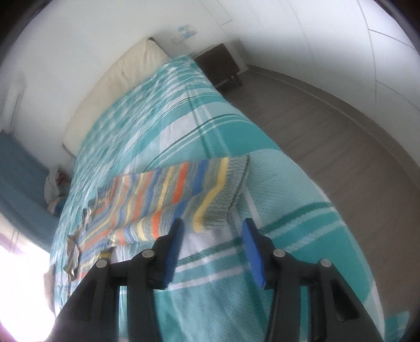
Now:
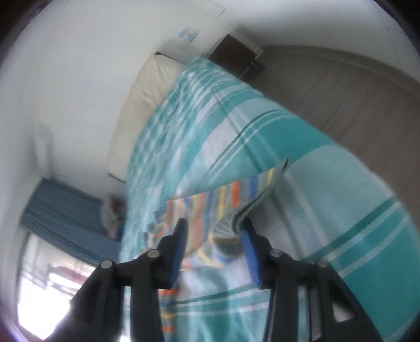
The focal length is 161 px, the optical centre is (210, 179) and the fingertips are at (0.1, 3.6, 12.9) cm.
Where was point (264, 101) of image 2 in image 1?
[230, 106]
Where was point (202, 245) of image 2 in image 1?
[141, 220]
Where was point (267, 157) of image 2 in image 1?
[218, 148]
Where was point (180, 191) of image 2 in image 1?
[129, 169]
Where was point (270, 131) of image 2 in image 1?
[227, 128]
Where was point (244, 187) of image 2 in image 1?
[192, 168]
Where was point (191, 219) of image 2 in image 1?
[134, 195]
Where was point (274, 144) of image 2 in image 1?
[228, 138]
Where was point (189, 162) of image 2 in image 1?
[145, 145]
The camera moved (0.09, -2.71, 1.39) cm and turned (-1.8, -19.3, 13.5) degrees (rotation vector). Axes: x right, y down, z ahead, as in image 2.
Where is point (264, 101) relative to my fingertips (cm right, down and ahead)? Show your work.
Match in image 1: (230, 106)
Lens distortion: too large to triangulate
Depth ≈ 21.2 cm
Right of the camera ≈ 8.1 cm
Down from the camera ≈ -11.8 cm
From the fingertips = (right, down, depth) - fingertips = (8.1, -11.8, 21.2) - (0.1, 3.6, 12.9) = (8.0, -15.4, 8.3) cm
Would the fingertips close on that exact spot? no
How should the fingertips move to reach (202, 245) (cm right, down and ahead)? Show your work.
Match in image 1: (141, 220)
Lens distortion: small
With the camera's turn undone = (141, 220) rotated by (1.8, 19.3, -13.5) degrees = (209, 220)
Shift in y = 220 - 245 = -25 px
Pixels from centre = 220 - 179 = 41 px
Depth = (focal length · move down - pixels from centre · move ahead) / shift = (161 · (-2.71) - 41 · 1.39) / (-25) = (-436.31 - 56.99) / (-25) = -493.3 / (-25) = 19.7 cm
Right of the camera ≈ -1.1 cm
Down from the camera ≈ 8.5 cm
From the fingertips = (right, down, depth) - fingertips = (-1.1, 8.5, 19.7) - (0.1, 3.6, 12.9) = (-1.2, 4.9, 6.8) cm
Would the fingertips close on that exact spot? no
